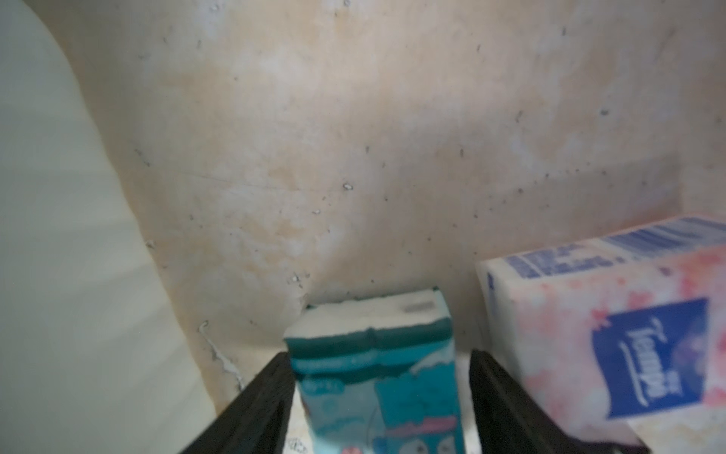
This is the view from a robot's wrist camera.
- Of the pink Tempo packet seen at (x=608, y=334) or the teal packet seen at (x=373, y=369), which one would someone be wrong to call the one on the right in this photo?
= the teal packet
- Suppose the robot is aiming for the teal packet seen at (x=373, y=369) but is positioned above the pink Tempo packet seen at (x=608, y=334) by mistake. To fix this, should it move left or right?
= left
